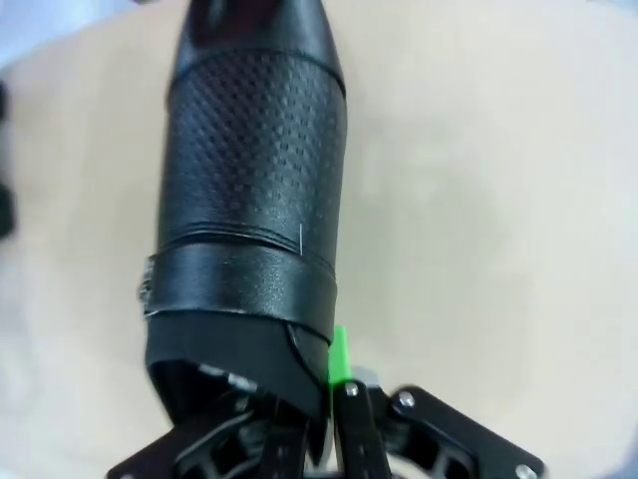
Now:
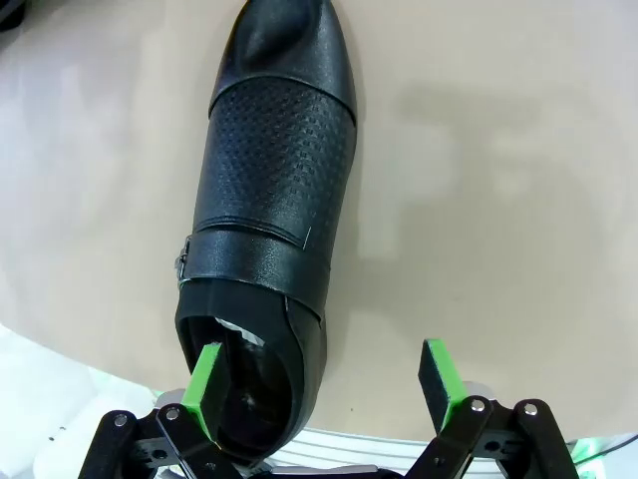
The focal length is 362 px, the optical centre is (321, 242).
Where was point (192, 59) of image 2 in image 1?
[48, 325]
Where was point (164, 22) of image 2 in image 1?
[26, 292]
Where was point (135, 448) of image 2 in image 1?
on the gripper
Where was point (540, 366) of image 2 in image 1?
out of view
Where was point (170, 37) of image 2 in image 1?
[32, 305]
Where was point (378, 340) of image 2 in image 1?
out of view
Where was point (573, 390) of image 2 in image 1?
out of view
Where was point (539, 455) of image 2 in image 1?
on the gripper
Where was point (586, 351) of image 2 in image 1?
out of view
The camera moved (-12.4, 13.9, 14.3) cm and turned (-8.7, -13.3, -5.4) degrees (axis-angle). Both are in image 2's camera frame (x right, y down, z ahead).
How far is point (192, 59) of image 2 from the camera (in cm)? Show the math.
In image 1: (48, 325)
Lens distortion: too large to triangulate
Depth ≈ 21.7 cm
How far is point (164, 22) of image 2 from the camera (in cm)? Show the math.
In image 1: (26, 292)
Lens distortion: too large to triangulate
Depth ≈ 21.3 cm
